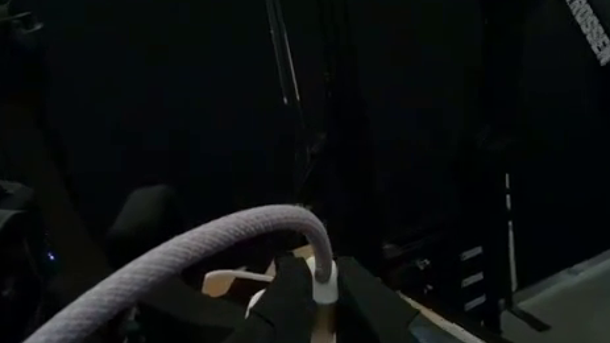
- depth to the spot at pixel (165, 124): 84.8 cm
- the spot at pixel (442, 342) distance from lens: 6.3 cm
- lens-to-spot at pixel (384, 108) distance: 76.5 cm
